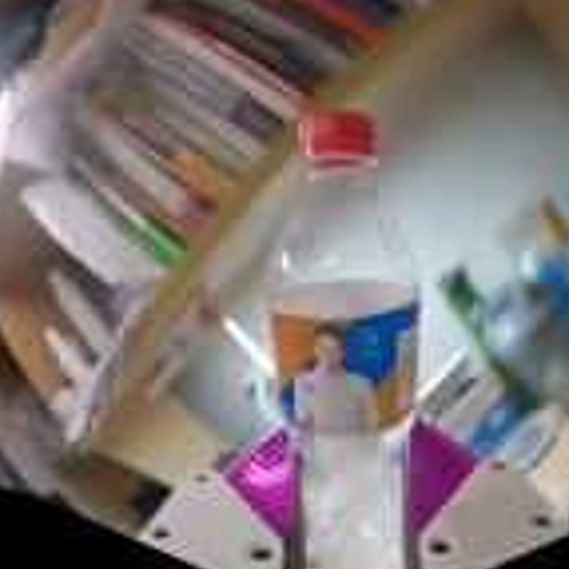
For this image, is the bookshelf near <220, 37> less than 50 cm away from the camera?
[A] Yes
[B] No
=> A
